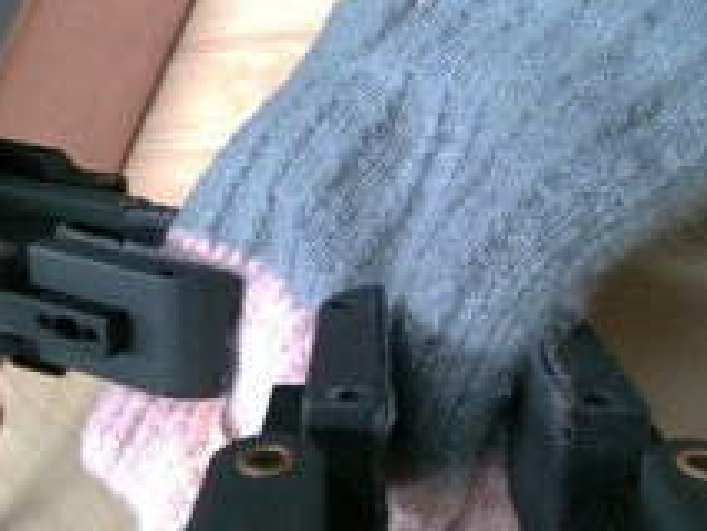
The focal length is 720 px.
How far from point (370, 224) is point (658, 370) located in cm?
7.8

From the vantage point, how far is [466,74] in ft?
0.359

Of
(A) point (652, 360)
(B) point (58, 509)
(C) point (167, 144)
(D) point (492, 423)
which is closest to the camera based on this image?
(D) point (492, 423)

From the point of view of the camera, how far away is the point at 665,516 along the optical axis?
0.061 m

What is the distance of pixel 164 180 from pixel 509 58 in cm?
26.3

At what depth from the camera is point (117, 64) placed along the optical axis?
361 millimetres

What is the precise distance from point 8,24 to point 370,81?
25.7 centimetres

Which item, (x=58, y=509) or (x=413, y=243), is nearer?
(x=413, y=243)

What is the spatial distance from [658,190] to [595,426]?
0.029 metres

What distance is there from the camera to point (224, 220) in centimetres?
13.0

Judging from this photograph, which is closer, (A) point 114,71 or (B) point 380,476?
(B) point 380,476

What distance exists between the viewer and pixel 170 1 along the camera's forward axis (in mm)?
376

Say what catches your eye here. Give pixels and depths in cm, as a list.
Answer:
- glove [595,107]: 8.9 cm

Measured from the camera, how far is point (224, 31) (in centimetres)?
35.3

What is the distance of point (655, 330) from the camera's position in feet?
0.501

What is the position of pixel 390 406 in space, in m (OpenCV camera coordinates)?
(0.004, 0.015, 0.076)

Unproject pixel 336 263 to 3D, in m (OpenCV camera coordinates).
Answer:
(-0.002, 0.000, 0.111)

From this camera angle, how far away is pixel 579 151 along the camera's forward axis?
88 millimetres
